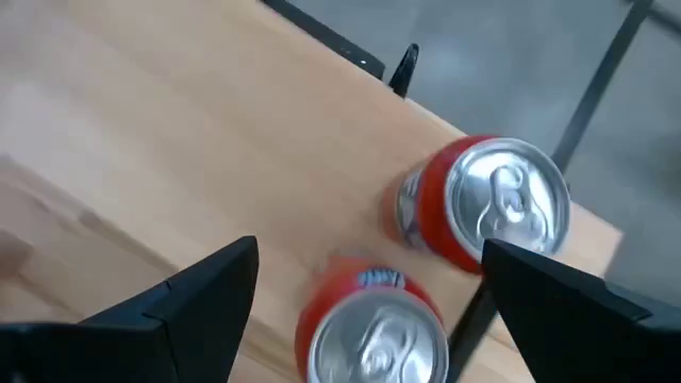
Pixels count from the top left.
Looking at this photo, what's the depth of point (525, 192)?

Approximately 13.9 cm.

Can you measure point (253, 90) to point (497, 45)?

Approximately 139.1 cm.

Is point (497, 45) nearer to the point the photo was taken from than point (176, 234)? Write 1 for yes and 0 for no.

0

Depth check: is point (252, 160) in front of point (637, 188) from the camera's point of view? Write 1 for yes and 0 for no.

1

Seen from the camera, which is farther off, point (583, 29) or point (253, 90)?

Point (583, 29).

What distance separates point (637, 188) from point (583, 29)?

Approximately 69.5 cm.

